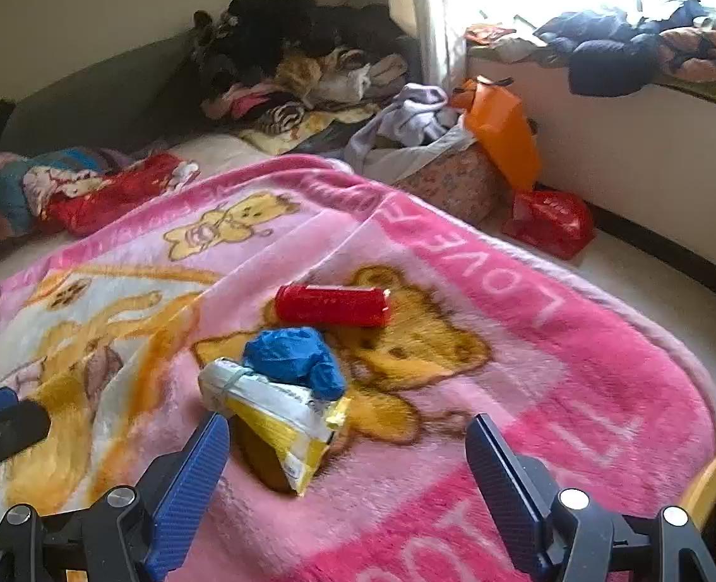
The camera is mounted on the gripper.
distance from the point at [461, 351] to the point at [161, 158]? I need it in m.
about 1.292 metres
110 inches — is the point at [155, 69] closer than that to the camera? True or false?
true
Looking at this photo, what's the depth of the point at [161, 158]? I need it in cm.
about 118.4 centimetres
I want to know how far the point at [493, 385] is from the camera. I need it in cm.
about 24.9 centimetres
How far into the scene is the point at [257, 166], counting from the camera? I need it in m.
about 0.725 metres
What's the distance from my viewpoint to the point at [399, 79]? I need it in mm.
about 1592 millimetres
